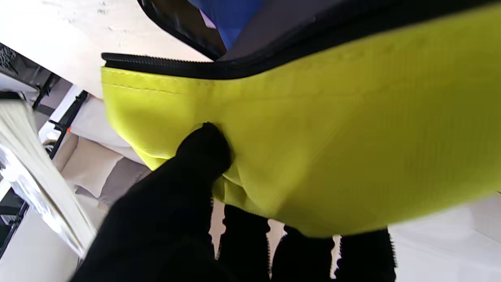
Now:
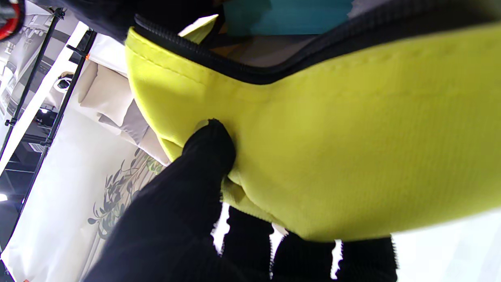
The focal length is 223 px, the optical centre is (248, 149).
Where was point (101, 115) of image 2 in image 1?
[78, 187]
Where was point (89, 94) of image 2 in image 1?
[67, 167]
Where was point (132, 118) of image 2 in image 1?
[112, 188]
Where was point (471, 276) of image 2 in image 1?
out of view
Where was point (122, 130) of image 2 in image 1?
[100, 201]
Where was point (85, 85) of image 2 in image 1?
[63, 158]
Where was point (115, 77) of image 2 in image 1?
[96, 148]
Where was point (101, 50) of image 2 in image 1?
[83, 122]
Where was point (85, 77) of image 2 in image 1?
[64, 150]
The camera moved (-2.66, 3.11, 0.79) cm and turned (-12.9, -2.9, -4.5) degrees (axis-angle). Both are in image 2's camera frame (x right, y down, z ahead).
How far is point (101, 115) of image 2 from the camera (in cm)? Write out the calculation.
Same point in image 1: (78, 187)
Lens distortion: small
Without the rotation = (78, 187) rotated by (12.9, 2.9, 4.5) degrees = (96, 124)
Disparity in y = 124 - 115 = 9 px, too small to triangulate
Depth ≈ 85.7 cm
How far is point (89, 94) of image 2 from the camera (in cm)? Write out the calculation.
Same point in image 1: (67, 167)
Lens distortion: small
Without the rotation = (67, 167) rotated by (12.9, 2.9, 4.5) degrees = (84, 103)
Disparity in y = 103 - 94 = 9 px, too small to triangulate
Depth ≈ 88.2 cm
